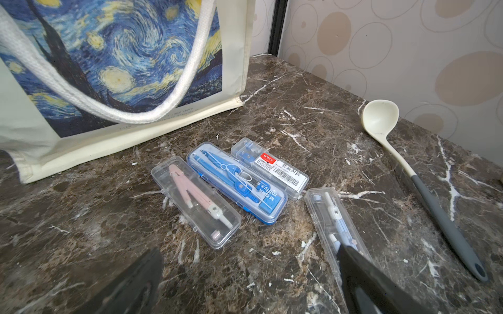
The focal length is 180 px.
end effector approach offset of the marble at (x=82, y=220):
8.9 cm
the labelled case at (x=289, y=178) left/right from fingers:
Right by 5.7 cm
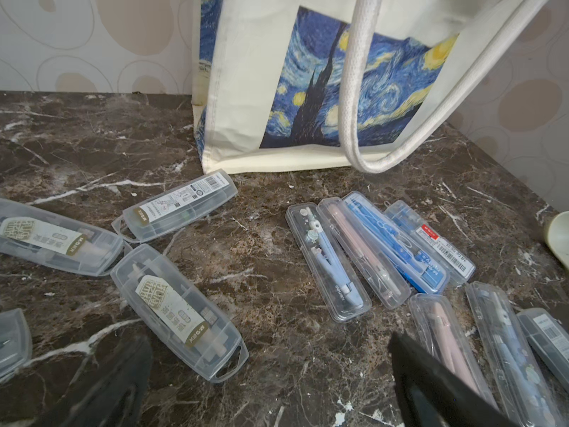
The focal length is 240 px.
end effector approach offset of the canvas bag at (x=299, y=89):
20.2 cm
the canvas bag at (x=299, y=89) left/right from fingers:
Right by 3.0 cm
